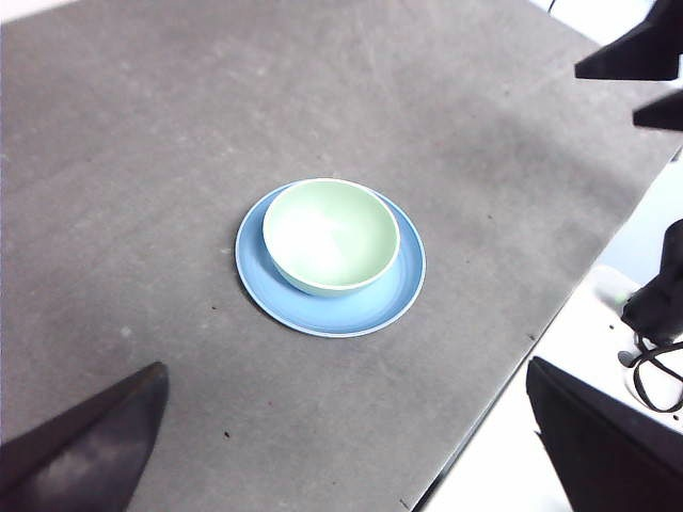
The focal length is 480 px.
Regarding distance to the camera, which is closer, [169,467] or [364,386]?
[169,467]

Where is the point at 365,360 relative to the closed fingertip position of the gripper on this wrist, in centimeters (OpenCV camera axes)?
(1.5, 7.2, 35.1)

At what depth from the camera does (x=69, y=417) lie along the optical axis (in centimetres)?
9.3

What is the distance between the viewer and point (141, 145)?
1.930 feet

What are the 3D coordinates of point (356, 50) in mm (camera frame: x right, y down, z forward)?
(12, -326, 770)

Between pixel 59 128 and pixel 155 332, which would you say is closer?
pixel 155 332

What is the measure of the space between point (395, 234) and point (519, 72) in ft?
1.585

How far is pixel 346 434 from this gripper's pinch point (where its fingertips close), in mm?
333

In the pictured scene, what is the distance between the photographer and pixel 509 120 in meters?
0.729

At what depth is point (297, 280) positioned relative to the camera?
0.448 m

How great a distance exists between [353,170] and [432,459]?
1.163ft

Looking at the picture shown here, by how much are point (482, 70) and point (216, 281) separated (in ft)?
1.855

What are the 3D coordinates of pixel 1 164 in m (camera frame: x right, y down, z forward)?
(-0.386, -0.102, 0.539)

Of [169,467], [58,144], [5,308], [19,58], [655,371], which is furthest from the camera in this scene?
[19,58]

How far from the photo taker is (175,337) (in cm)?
45.6

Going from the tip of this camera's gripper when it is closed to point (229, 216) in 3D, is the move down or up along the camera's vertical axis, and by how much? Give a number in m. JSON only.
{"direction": "up", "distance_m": 0.076}

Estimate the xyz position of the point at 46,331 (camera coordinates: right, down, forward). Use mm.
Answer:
(-275, 68, 442)

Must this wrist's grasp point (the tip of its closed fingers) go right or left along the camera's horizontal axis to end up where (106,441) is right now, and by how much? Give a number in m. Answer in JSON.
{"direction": "left", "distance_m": 0.049}

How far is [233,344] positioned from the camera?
46.1 cm

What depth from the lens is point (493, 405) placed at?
0.471 meters

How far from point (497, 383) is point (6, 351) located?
45.3 centimetres

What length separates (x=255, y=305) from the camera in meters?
0.488

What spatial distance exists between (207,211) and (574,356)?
42.7 centimetres

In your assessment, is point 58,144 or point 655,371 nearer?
point 655,371

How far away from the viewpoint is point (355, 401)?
449 mm

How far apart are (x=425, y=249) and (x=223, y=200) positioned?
241 millimetres

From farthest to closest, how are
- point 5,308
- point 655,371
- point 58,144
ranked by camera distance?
point 58,144, point 655,371, point 5,308
